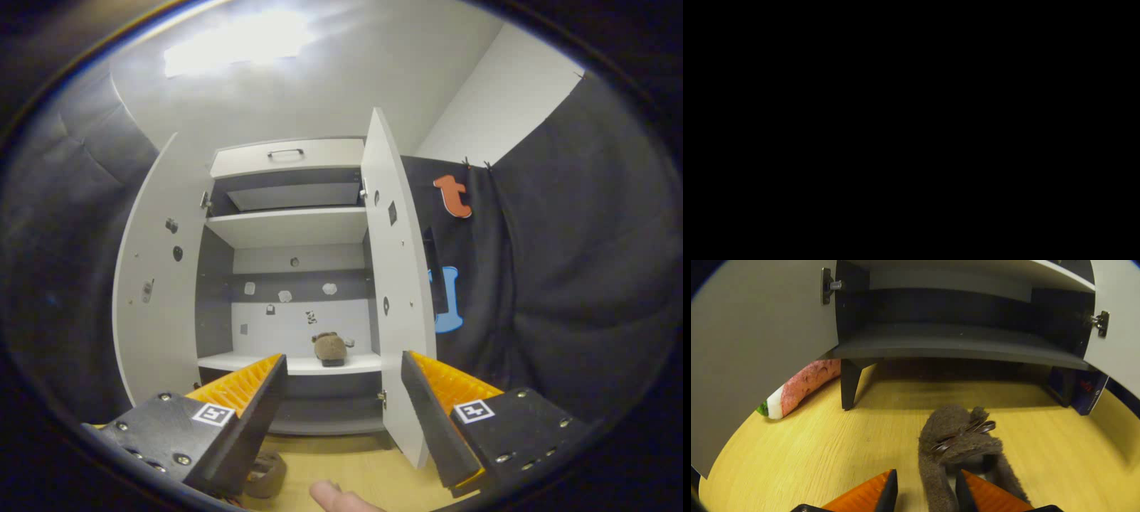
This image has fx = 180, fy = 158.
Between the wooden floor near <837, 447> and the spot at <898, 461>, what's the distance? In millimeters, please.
98 millimetres.
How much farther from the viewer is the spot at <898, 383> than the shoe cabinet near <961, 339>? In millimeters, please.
84 millimetres.
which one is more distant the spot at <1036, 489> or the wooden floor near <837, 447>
The wooden floor near <837, 447>.
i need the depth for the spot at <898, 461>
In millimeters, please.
221 millimetres.
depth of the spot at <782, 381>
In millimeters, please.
137 millimetres.
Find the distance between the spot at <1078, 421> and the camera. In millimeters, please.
258 millimetres.
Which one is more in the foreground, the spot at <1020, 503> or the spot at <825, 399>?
The spot at <1020, 503>.
